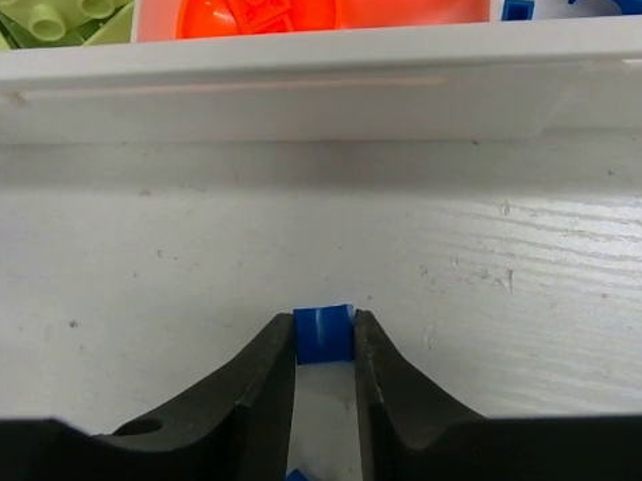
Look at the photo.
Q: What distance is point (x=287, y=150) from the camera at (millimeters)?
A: 166 mm
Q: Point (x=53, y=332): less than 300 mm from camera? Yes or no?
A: yes
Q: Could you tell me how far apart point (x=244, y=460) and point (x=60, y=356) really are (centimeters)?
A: 11.7 cm
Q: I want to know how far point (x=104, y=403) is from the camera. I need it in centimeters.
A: 17.0 cm
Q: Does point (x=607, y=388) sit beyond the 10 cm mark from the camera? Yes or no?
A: yes
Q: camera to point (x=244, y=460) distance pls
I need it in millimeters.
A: 85 mm
